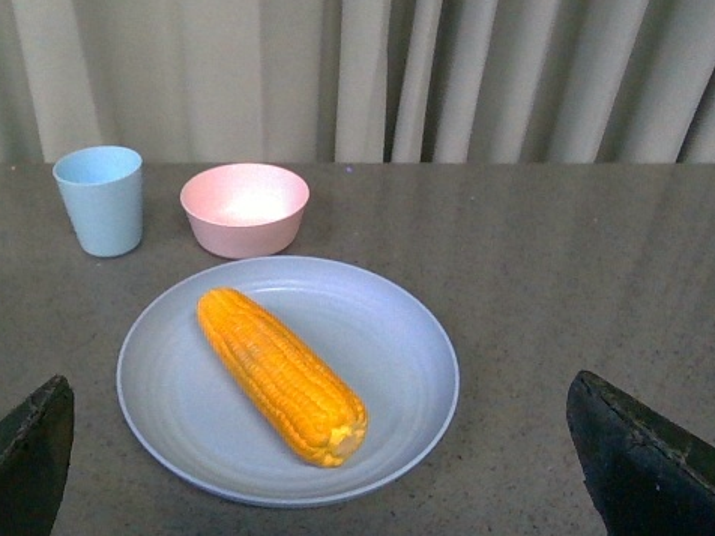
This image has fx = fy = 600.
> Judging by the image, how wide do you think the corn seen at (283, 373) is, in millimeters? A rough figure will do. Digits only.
49
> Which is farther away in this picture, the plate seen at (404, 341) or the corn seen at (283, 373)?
plate
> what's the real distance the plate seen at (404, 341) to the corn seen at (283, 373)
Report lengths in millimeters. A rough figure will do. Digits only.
118
